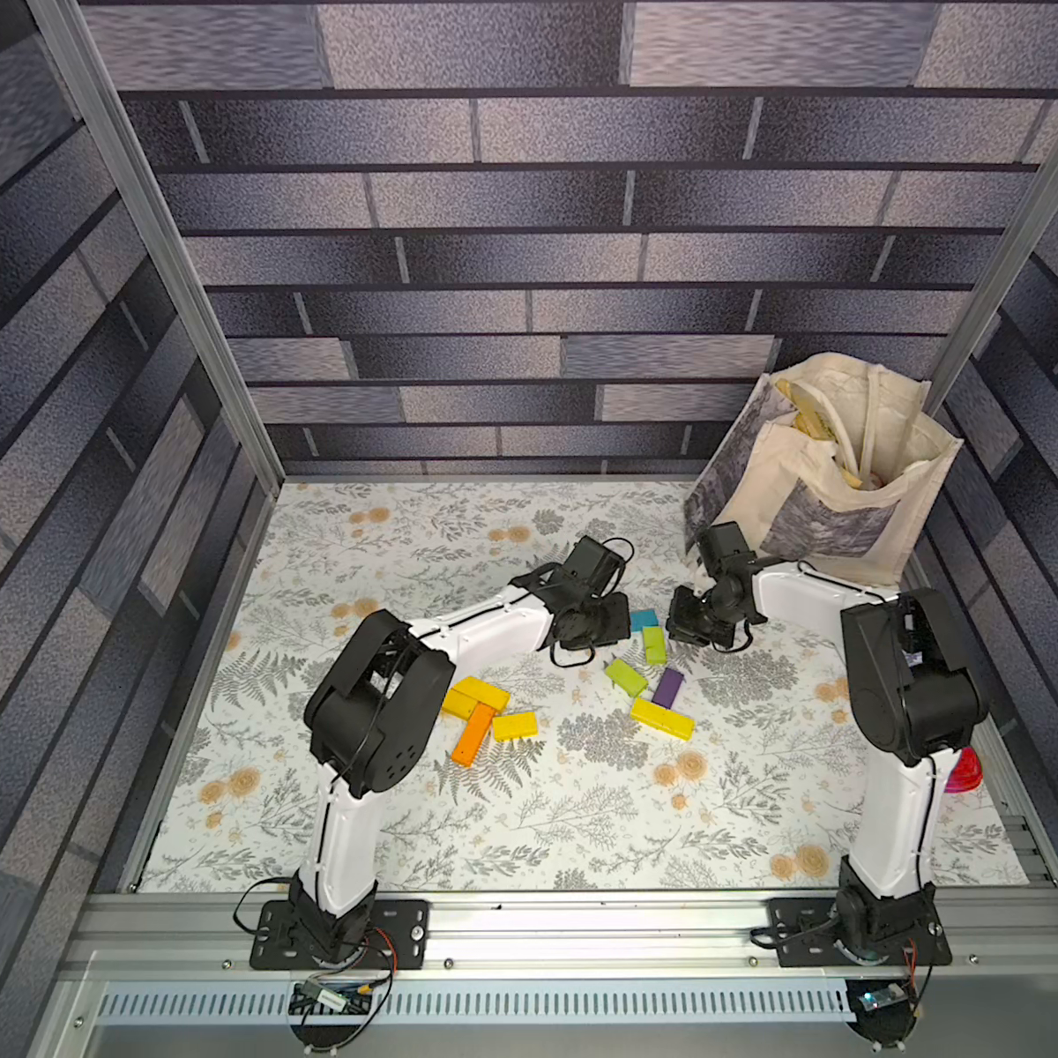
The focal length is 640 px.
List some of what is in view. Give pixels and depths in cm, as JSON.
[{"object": "aluminium front rail", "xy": [618, 930], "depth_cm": 77.4}, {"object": "cream canvas tote bag", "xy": [817, 462], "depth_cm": 88.9}, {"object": "orange block", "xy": [465, 752], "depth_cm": 89.0}, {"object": "small yellow block", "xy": [523, 725], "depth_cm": 92.1}, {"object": "pink plastic bowl", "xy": [966, 773], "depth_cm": 77.2}]
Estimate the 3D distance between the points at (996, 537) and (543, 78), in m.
0.902
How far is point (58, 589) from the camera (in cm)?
72.3
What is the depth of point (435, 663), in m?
0.525
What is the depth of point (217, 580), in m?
1.089
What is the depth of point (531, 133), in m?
0.820
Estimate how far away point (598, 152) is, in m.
0.838
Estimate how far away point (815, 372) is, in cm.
106.3
